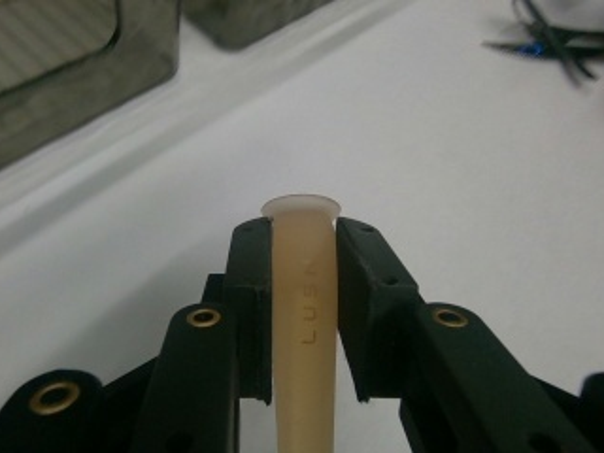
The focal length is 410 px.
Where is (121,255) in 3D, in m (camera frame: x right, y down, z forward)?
(-0.066, 0.011, 0.145)

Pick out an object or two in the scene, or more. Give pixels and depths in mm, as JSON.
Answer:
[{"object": "pale beige stick", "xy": [304, 291], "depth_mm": 88}]

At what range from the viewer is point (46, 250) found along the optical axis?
139 mm

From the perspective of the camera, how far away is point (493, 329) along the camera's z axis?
6.79 inches

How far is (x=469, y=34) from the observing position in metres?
0.280

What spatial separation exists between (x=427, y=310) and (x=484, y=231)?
13.8 cm

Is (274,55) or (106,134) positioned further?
(274,55)

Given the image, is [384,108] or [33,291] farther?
[384,108]

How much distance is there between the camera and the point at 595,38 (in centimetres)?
30.2

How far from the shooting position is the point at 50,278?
13.4 centimetres

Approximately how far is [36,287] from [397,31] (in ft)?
0.803

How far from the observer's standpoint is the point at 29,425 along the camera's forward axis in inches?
1.95

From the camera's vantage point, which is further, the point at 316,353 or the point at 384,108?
the point at 384,108

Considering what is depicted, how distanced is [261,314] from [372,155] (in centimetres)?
14.4

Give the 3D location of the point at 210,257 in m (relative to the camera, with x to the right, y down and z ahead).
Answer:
(-0.035, 0.012, 0.154)

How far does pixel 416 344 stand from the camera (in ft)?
0.231

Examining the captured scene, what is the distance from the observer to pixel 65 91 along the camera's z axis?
0.146 metres

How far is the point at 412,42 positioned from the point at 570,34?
0.411 ft
